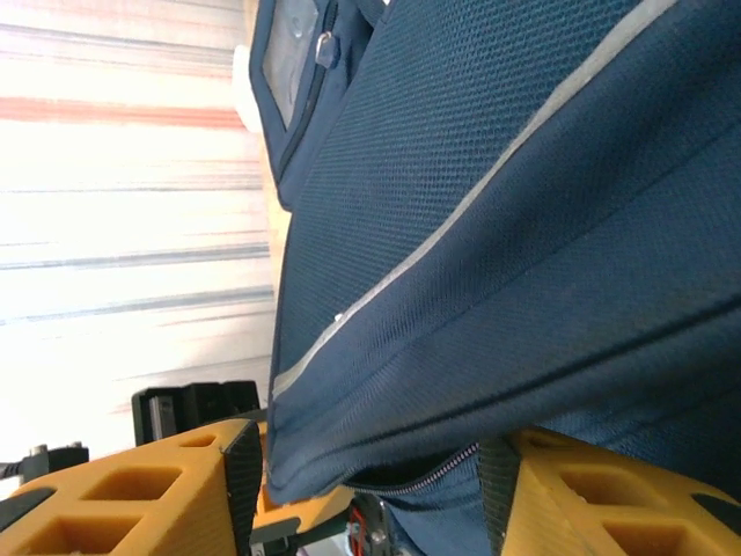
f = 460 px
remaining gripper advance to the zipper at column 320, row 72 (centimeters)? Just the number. 18.9
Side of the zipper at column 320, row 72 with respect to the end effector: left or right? left
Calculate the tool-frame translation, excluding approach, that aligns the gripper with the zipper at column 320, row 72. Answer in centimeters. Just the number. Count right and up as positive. -2.8, 6.0
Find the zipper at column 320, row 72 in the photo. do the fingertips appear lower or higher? lower
